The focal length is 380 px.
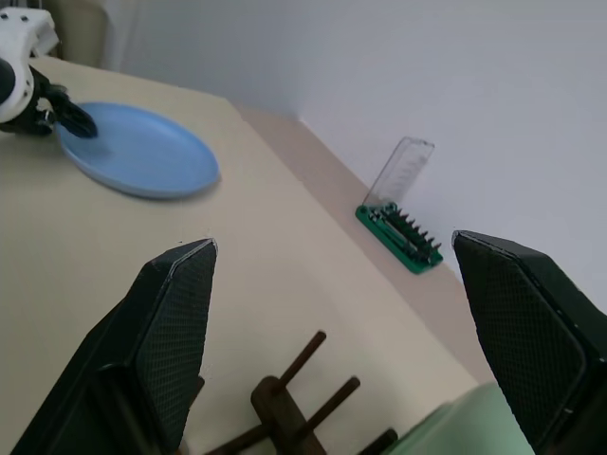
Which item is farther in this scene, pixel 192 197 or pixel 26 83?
pixel 192 197

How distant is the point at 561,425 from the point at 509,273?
0.090ft

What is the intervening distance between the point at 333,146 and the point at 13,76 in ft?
2.01

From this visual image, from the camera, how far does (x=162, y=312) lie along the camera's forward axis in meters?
0.07

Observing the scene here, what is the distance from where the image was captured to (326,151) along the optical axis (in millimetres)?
826

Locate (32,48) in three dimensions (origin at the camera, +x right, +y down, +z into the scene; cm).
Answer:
(-24.5, -16.4, 33.8)

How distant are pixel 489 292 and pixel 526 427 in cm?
2.7

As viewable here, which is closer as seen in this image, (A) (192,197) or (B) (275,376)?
(B) (275,376)

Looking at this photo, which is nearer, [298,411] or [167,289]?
[167,289]

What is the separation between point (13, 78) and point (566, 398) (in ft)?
1.34

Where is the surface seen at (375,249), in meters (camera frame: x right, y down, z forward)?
(0.117, 0.035, 0.588)

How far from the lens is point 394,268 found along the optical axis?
1.879ft

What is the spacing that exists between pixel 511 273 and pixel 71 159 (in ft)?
1.42

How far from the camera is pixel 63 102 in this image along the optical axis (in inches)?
14.46

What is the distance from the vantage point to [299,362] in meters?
0.26

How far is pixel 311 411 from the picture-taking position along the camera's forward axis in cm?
30.9

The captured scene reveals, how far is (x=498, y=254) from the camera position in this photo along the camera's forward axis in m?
0.08

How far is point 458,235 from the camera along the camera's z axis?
101 mm

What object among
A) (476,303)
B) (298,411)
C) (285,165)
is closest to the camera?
(476,303)

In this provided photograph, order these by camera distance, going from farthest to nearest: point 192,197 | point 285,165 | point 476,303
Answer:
point 285,165
point 192,197
point 476,303

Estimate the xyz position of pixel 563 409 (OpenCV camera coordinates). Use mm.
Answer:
(44, 30, 62)

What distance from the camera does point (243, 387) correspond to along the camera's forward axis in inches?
11.79

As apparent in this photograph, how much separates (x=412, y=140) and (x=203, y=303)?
23.69 inches
